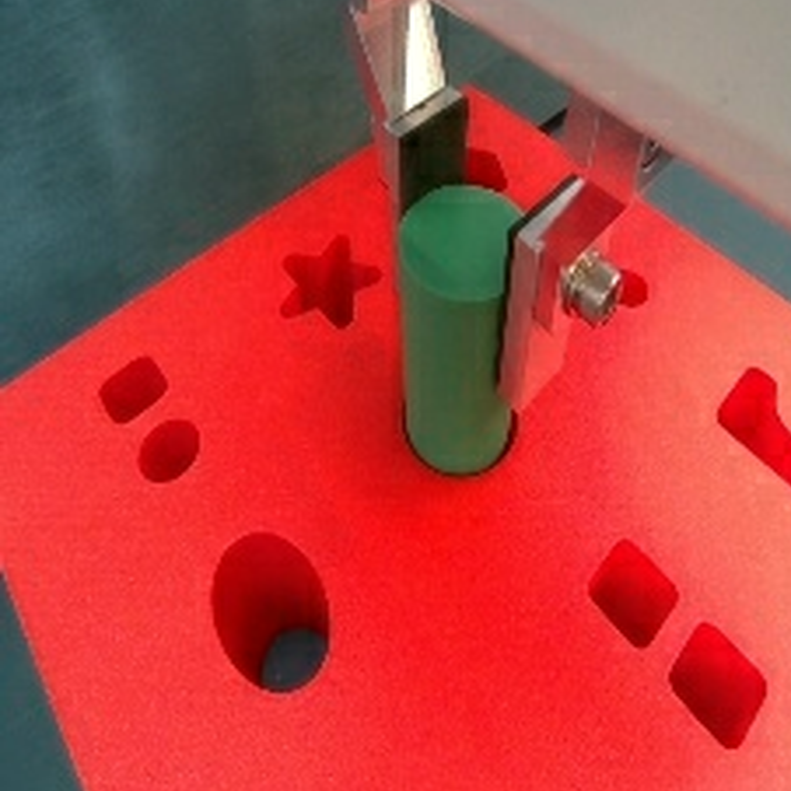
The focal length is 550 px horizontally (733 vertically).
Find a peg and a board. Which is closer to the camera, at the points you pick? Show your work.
Peg: pixel (456, 334), depth ≈ 12.6 cm
Board: pixel (211, 453), depth ≈ 16.3 cm
Compare the depths: 12.6 < 16.3
Closer to the camera: peg
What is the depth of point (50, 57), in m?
0.21
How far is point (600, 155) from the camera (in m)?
0.09
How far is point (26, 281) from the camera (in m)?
0.21
